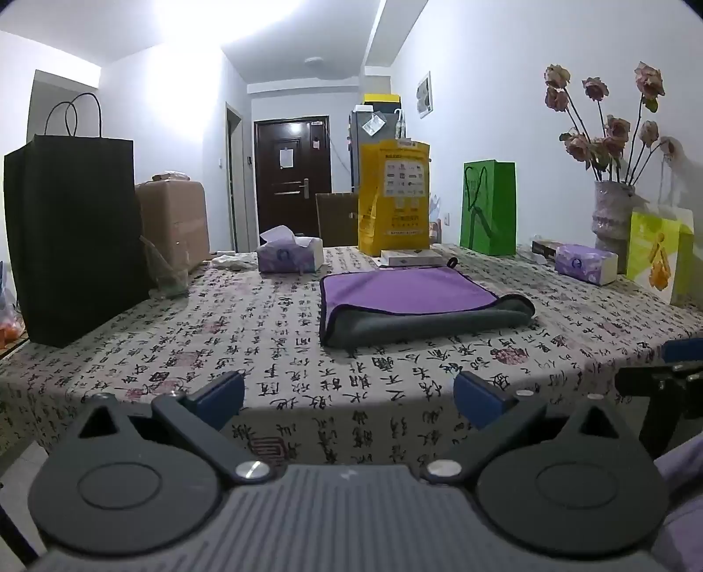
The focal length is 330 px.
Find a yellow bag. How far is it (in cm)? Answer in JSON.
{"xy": [393, 198], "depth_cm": 79.7}
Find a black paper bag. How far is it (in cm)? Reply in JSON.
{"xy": [75, 233], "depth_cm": 37.1}
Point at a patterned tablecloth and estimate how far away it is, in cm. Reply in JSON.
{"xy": [264, 335], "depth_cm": 41.1}
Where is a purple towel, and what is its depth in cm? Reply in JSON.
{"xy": [409, 291], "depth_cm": 55.0}
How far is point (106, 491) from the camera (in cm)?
4.2
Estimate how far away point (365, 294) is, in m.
0.54
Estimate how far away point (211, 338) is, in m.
0.40
